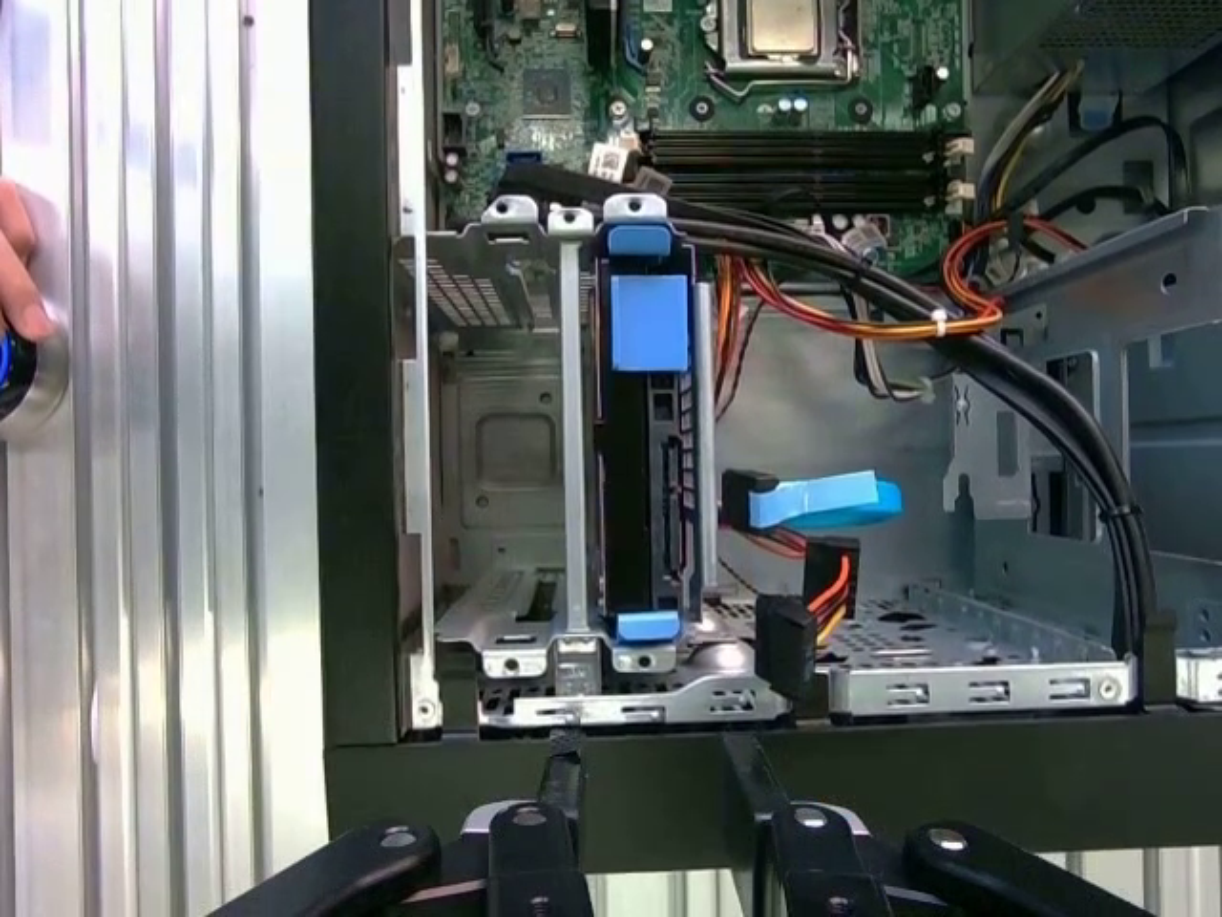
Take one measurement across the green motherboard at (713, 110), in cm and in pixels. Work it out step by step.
Physical size ≈ 24.2 cm
Opposite edges: (443, 110), (965, 110)
Size in the image = 965 - 443 = 522 px
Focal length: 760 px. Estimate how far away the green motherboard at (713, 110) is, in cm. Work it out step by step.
Distance = focal length * physical size / size in the image = 760 * 24.2 / 522 = 35.2 cm
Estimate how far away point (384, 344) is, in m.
0.186
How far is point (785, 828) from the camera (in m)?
0.107
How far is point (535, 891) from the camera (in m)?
0.090
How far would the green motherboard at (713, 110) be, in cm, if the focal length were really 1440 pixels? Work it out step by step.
Distance = focal length * physical size / size in the image = 1440 * 24.2 / 522 = 66.8 cm
